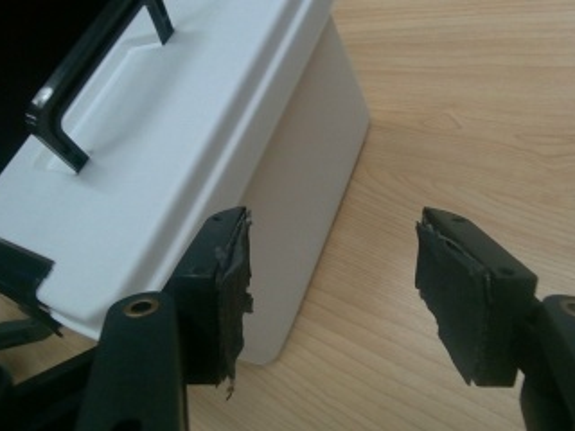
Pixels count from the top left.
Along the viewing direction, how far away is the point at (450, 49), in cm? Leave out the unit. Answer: 32.2
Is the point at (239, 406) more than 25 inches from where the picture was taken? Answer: no
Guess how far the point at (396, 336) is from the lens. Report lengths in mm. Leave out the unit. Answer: 234
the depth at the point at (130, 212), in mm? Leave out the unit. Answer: 172
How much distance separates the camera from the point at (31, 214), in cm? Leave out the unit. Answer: 21.0
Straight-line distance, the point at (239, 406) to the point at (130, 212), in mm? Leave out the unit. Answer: 160
